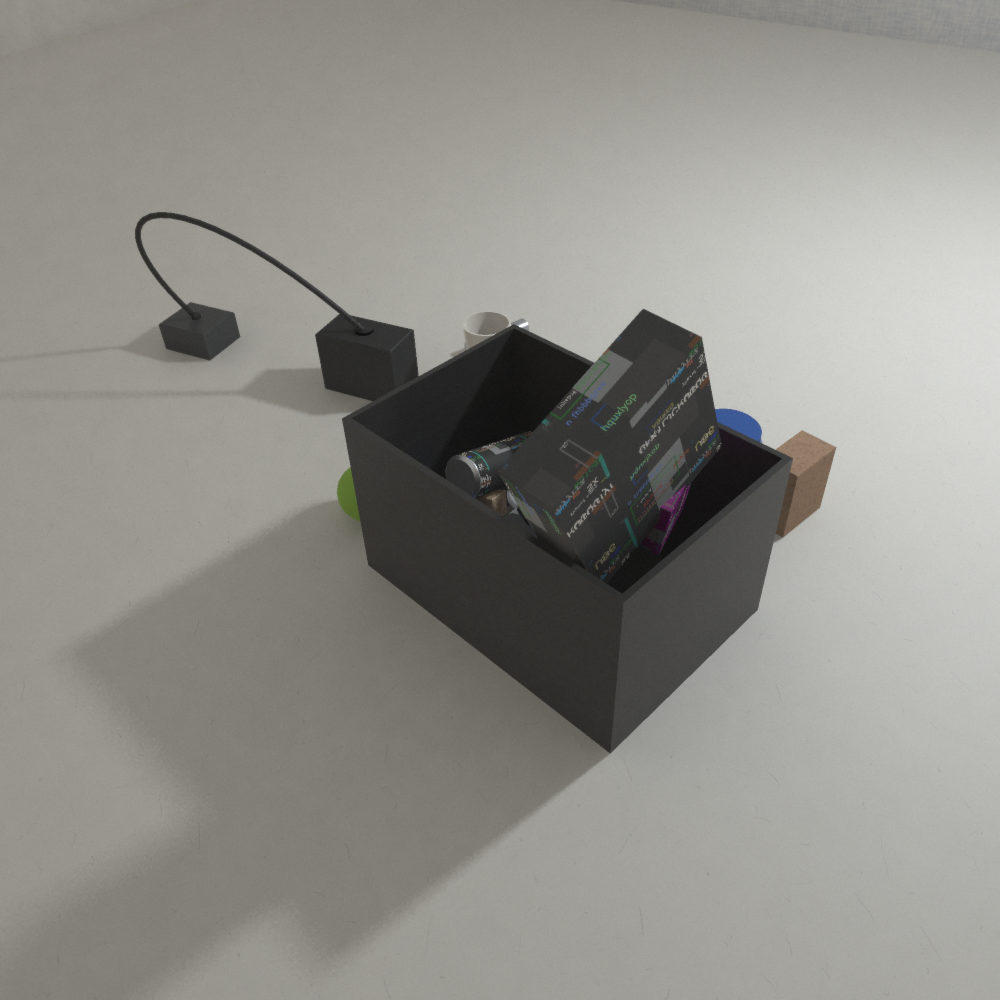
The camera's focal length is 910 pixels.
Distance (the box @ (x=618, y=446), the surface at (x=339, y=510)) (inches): 21.4
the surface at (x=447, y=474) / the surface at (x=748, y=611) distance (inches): 14.5
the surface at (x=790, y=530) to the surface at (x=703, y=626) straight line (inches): 10.5
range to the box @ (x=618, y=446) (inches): 28.8
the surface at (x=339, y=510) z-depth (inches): 46.4
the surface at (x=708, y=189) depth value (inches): 75.0
